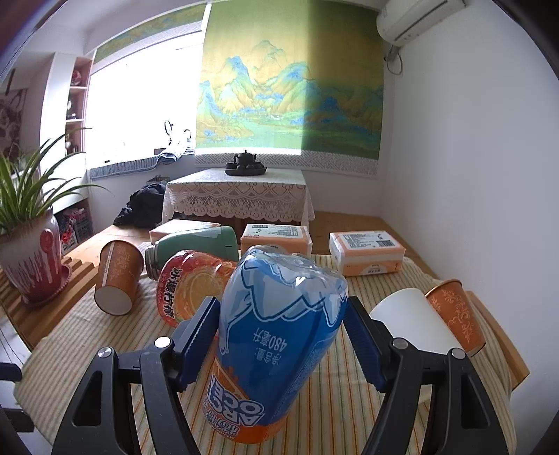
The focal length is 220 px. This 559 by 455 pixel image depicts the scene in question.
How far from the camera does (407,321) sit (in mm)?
153

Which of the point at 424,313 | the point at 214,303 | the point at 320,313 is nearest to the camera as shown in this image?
the point at 320,313

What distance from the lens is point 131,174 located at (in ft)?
5.46

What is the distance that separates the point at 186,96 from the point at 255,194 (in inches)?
55.62

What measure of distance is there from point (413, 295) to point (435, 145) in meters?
1.22

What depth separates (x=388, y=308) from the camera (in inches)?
6.87

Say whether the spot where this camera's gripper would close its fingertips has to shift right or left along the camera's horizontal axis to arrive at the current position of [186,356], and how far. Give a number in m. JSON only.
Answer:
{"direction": "left", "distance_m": 0.037}

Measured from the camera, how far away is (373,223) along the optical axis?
5.284ft

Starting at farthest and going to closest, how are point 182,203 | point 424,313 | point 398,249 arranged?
point 182,203, point 398,249, point 424,313

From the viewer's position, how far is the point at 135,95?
1519mm

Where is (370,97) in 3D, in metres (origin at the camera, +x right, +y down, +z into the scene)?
(0.715, -1.145, 1.326)

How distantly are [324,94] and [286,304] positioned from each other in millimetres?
1751

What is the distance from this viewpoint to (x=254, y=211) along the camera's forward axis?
102.5 cm

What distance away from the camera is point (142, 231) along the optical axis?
120.1cm

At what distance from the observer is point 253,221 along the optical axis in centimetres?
106.9

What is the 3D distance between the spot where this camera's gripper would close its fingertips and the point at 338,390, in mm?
115

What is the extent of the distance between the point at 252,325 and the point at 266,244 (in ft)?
0.85

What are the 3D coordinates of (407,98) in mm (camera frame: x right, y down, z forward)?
(920, -1038, 1101)

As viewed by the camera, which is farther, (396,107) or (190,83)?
(190,83)

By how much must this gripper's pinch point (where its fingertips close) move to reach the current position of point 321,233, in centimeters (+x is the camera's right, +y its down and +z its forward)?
(26.4, -9.1, 123.0)

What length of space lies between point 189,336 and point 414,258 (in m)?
1.32

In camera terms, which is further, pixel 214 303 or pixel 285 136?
pixel 285 136

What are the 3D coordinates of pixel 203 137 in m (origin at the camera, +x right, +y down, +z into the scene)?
(-0.635, -0.858, 1.551)

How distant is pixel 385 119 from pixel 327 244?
118.1cm

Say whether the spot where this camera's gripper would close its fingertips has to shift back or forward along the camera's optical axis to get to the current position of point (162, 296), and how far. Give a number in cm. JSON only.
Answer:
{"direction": "forward", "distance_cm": 4.0}

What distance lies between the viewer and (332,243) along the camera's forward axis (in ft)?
1.19

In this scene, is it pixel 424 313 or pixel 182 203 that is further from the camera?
pixel 182 203
